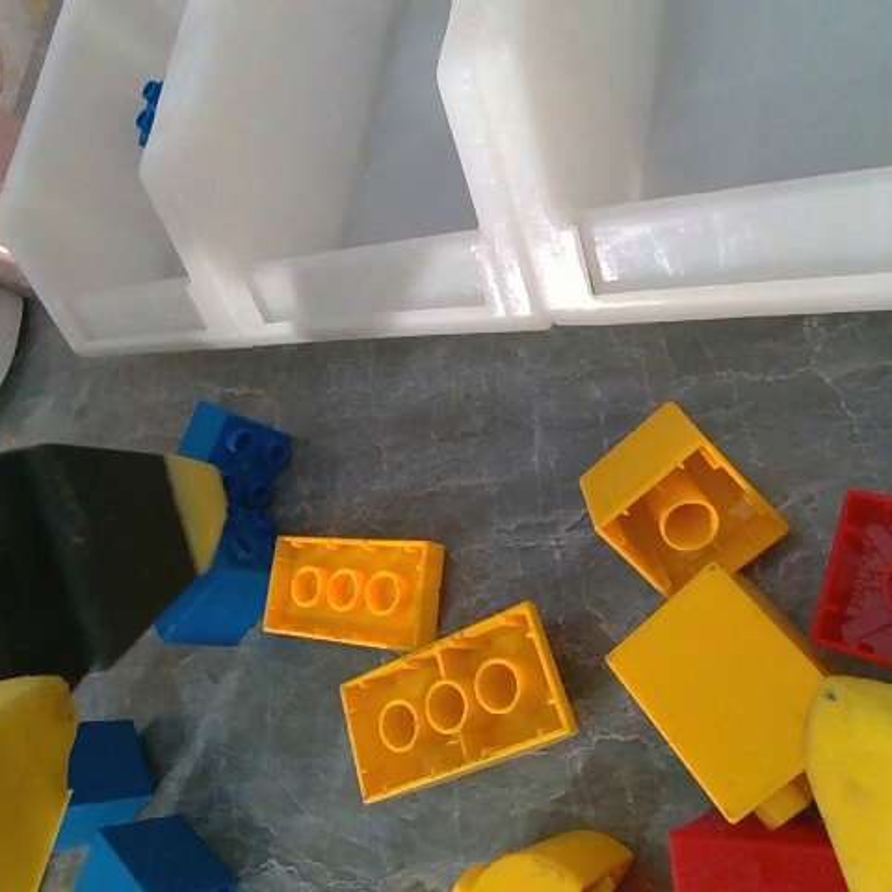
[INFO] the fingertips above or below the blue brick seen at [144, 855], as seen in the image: above
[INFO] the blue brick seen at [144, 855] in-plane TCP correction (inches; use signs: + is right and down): [-3.7, 5.9]
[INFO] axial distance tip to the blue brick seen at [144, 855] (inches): 3.2
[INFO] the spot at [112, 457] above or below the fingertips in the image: above
